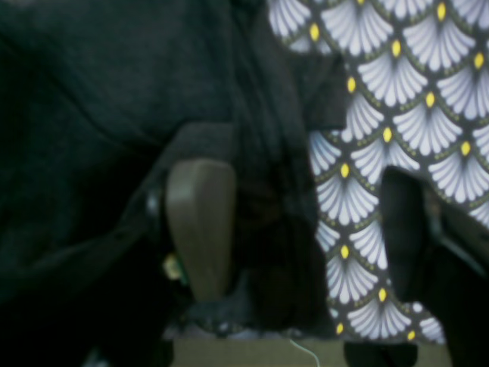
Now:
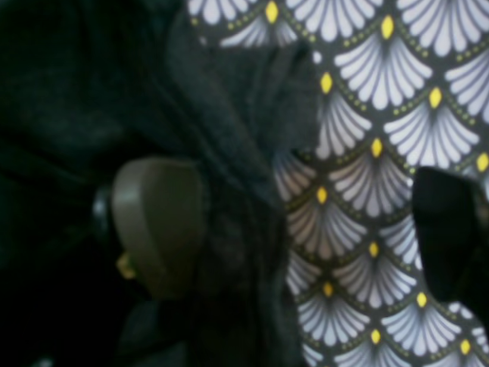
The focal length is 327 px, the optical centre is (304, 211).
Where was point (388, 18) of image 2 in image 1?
[396, 42]
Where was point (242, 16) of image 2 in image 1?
[293, 34]
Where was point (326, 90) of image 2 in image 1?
[351, 90]
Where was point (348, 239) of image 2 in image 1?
[363, 208]
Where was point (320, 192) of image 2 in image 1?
[343, 168]
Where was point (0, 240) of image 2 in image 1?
[95, 184]
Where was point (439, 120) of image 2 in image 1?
[433, 116]
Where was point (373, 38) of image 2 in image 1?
[385, 55]
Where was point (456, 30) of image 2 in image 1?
[443, 53]
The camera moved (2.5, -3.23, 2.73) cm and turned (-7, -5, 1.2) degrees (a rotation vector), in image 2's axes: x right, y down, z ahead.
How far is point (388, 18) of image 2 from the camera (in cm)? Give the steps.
Same point in image 1: (396, 42)
Lens distortion: small
Corrected for the turn = (396, 42) rotated by (7, 5, -1.2) degrees = (432, -21)
Disparity in x = 432 - 388 = 44 px
Pixels from centre = 432 - 304 = 128 px
Depth = (focal length * move right - pixels from centre * move ahead) / disparity = (327 * 2.5 - 128 * 2.73) / 44 = (817.5 - 349.44) / 44 = 468.06 / 44 = 10.6 cm
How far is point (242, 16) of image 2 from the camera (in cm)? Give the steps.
Same point in image 1: (293, 34)
Lens distortion: small
Corrected for the turn = (293, 34) rotated by (7, 5, -1.2) degrees = (317, -22)
Disparity in x = 317 - 242 = 75 px
Pixels from centre = 317 - 304 = 13 px
Depth = (focal length * move right - pixels from centre * move ahead) / disparity = (327 * 2.5 - 13 * 2.73) / 75 = (817.5 - 35.49) / 75 = 782.01 / 75 = 10.4 cm
